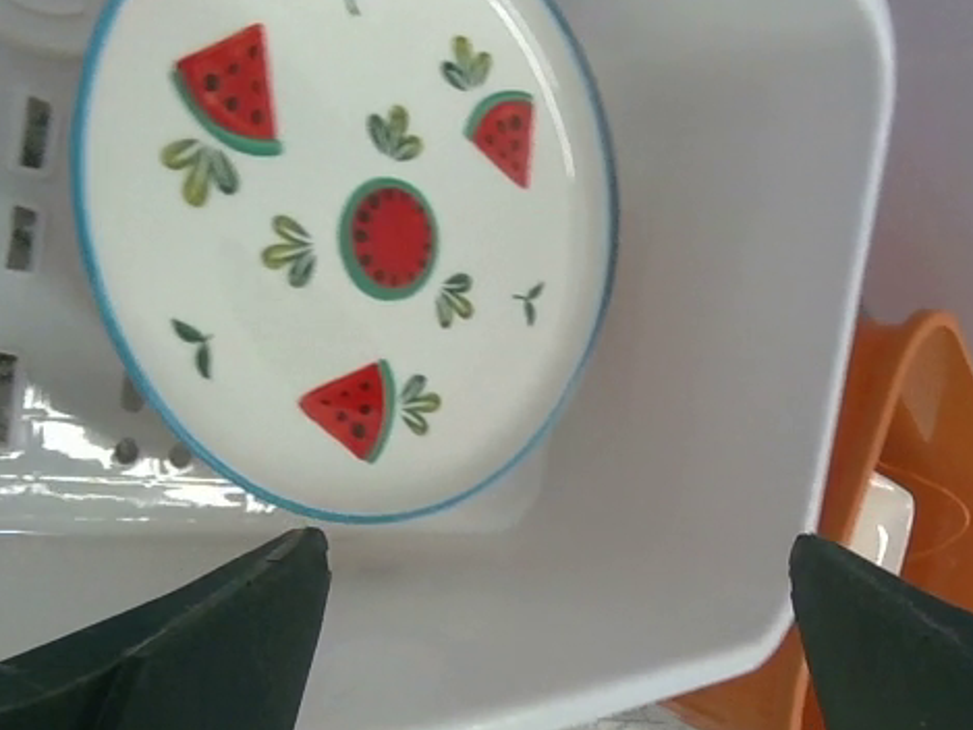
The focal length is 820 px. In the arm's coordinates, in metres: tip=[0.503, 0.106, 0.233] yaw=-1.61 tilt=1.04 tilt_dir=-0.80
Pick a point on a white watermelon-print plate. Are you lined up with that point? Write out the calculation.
White watermelon-print plate: at (347, 198)
Where the gripper would land if lowered straight down: (211, 450)
Gap right in the image ~ 0.054 m
Gap up in the image ~ 0.073 m
Image right, in the arm's axes = (cos(yaw), sin(yaw)) = (cos(-1.61), sin(-1.61)) = (-0.039, -0.999)
Image up, in the arm's axes = (-sin(yaw), cos(yaw)) = (0.999, -0.039)
Move = gap right * image right + gap up * image up = 0.054 * (-0.039, -0.999) + 0.073 * (0.999, -0.039) = (0.071, -0.057) m
New position = tip + move = (0.503, 0.106) + (0.071, -0.057) = (0.574, 0.049) m
Distance to move = sqrt(0.071**2 + (-0.057)**2) = 0.091 m
Lined up (within 0.02 m)? 0.091 >= 0.02, so no
